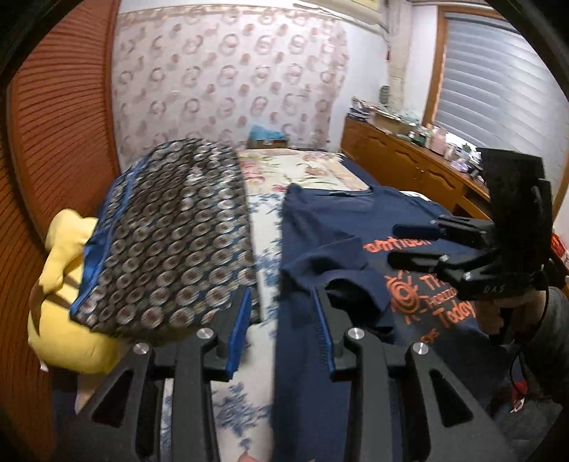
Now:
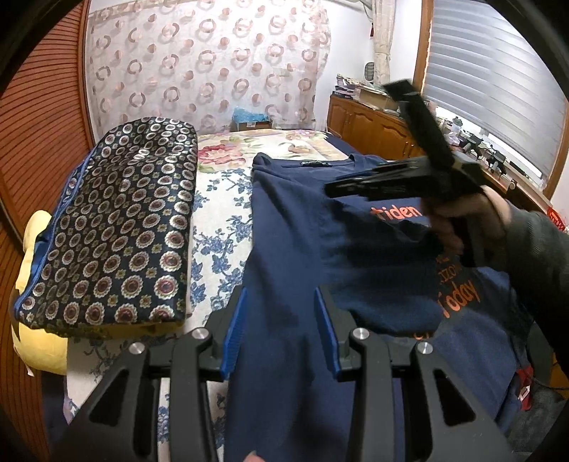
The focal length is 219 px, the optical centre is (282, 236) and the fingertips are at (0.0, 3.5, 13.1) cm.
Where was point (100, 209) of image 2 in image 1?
[162, 223]
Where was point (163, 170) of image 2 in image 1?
[222, 194]
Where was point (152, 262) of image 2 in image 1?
[233, 276]
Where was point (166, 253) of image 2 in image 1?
[244, 270]
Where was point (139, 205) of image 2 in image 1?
[206, 225]
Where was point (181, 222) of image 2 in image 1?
[249, 243]
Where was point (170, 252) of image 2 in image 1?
[248, 269]
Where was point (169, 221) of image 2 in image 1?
[239, 242]
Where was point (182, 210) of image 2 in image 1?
[249, 233]
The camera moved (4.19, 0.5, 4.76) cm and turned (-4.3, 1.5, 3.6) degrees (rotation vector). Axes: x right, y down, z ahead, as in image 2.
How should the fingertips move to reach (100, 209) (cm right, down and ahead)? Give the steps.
In image 1: (162, 223)
Lens distortion: too large to triangulate
Depth by eye ≈ 15.7 cm
Right of the camera ≈ -17.7 cm
Down from the camera ≈ -2.6 cm
From the fingertips = (right, down, depth) − fingertips = (-17.7, -2.6, 15.7) − (0.0, 3.5, 13.1) = (-17.7, -6.1, 2.6) cm
Between the fingers? no
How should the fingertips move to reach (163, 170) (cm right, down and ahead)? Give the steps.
In image 1: (222, 194)
Lens distortion: too large to triangulate
Depth by eye ≈ 19.1 cm
Right of the camera ≈ -12.0 cm
Down from the camera ≈ -6.7 cm
From the fingertips = (right, down, depth) − fingertips = (-12.0, -6.7, 19.1) − (0.0, 3.5, 13.1) = (-12.0, -10.2, 6.0) cm
Between the fingers? no
